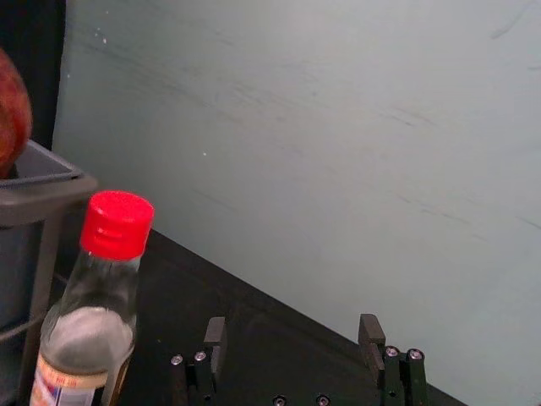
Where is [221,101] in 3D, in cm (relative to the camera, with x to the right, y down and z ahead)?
(-10.3, -21.5, 70.2)

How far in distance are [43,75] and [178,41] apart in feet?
1.149

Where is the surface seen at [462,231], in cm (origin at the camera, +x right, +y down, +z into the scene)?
(35.8, 5.1, 61.3)

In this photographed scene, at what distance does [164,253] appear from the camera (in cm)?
43.0

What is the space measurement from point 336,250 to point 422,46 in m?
0.410

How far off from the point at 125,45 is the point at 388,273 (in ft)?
2.481

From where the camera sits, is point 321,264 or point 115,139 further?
point 115,139

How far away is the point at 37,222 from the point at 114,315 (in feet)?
0.195

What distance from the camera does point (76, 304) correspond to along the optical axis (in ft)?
0.531

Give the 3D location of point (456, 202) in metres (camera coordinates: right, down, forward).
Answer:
(0.340, -0.002, 0.606)

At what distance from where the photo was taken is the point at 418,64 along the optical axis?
1.876 feet

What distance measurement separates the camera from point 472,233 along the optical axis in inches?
23.96

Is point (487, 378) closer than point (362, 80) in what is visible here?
No

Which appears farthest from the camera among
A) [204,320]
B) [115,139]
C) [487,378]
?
[115,139]

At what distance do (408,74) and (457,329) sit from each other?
0.502 meters

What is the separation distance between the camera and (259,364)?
1.071 ft

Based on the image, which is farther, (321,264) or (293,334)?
(321,264)

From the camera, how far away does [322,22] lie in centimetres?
60.5

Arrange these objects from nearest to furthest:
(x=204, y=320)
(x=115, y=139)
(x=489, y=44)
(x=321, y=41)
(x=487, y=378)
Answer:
(x=204, y=320)
(x=489, y=44)
(x=321, y=41)
(x=487, y=378)
(x=115, y=139)

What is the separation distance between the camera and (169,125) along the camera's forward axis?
752mm

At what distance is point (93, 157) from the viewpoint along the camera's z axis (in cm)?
84.1

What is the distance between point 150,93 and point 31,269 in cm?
65.7

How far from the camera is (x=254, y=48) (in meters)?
0.654
